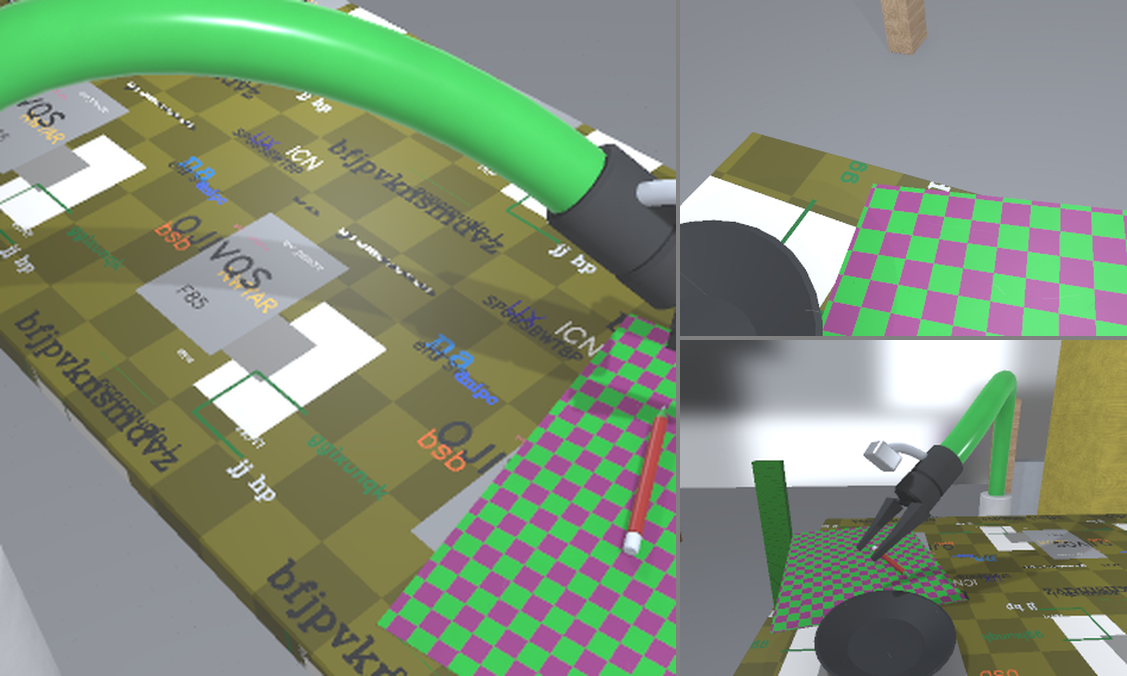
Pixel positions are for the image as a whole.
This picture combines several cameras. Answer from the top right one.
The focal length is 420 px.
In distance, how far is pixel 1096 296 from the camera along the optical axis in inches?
7.22

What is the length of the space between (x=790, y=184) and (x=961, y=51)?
1877mm

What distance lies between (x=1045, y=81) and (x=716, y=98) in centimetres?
153.7

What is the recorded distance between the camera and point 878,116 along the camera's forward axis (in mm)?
1766

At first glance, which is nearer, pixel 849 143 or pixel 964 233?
pixel 964 233

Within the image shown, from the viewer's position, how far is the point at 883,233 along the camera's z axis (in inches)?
8.68

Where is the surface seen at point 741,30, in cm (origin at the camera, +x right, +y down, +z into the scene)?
(-97.8, -82.6, 250.2)

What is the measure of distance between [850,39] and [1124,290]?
2.216 meters

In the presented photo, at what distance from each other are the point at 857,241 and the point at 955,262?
0.173ft

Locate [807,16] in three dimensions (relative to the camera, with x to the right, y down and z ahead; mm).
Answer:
(-574, -906, 2506)

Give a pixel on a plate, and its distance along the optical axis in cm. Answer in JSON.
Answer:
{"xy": [699, 321], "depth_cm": 19.4}

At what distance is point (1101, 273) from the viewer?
19.0 cm

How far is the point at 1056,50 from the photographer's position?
1915mm

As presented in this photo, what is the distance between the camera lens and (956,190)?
236mm

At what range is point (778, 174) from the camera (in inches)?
10.37

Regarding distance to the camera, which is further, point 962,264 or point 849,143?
point 849,143

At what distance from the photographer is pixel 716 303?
0.655 ft
